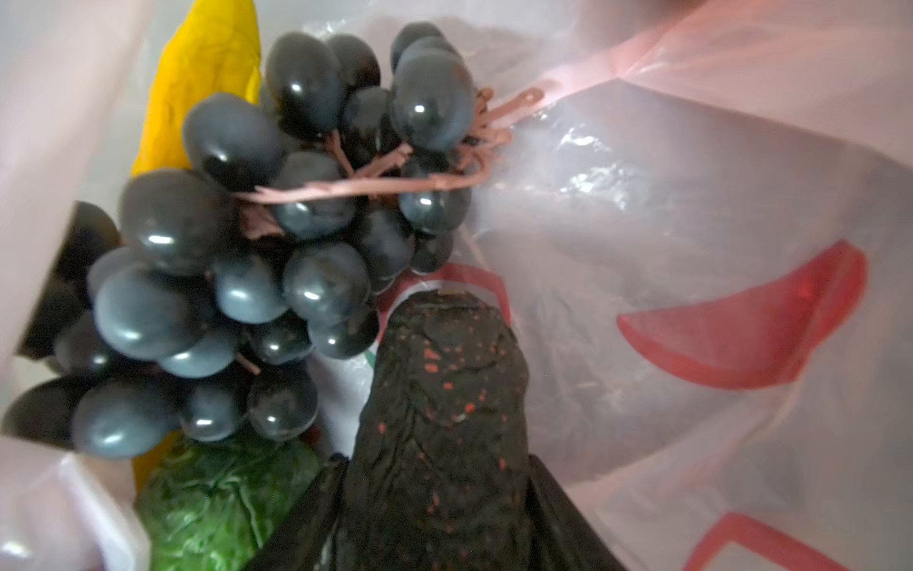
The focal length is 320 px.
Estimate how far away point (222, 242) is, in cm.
6.3
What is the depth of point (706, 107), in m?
0.089
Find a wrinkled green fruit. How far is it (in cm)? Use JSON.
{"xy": [220, 494], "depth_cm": 9.1}
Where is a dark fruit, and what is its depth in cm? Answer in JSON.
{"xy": [179, 217], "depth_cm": 5.6}
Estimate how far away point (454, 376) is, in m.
0.073
